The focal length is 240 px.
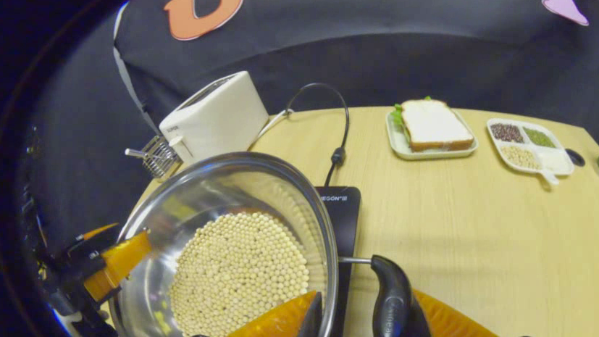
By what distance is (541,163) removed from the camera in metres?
0.228

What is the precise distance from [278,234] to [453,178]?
0.857 feet

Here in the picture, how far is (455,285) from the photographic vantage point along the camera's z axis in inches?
7.00

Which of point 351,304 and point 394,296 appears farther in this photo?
point 351,304

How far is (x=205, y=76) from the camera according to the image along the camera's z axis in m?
0.625

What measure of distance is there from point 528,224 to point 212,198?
0.405 metres

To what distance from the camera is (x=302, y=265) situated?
7.42 inches

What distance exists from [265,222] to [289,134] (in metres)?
0.301

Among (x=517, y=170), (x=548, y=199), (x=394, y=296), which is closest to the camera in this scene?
(x=394, y=296)

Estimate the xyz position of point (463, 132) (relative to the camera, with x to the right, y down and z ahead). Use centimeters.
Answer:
(25.5, -7.7, 30.5)

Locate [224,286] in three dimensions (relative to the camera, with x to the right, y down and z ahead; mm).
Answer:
(-84, 125, 199)

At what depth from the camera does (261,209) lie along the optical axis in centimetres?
24.7

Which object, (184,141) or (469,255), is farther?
(184,141)

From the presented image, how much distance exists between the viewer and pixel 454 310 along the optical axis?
3.11 inches

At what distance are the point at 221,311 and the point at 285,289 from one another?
7.6 cm

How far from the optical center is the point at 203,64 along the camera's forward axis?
1.949 feet

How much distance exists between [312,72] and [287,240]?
510mm

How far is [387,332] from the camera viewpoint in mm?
81

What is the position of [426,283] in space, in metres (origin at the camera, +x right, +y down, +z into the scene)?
(0.130, 0.139, 0.193)

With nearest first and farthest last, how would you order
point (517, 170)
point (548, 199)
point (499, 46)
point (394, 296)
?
point (394, 296)
point (548, 199)
point (517, 170)
point (499, 46)

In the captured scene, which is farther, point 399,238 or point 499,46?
point 499,46

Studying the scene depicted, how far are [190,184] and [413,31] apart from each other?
564 mm

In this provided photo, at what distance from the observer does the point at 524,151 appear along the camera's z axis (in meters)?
0.259
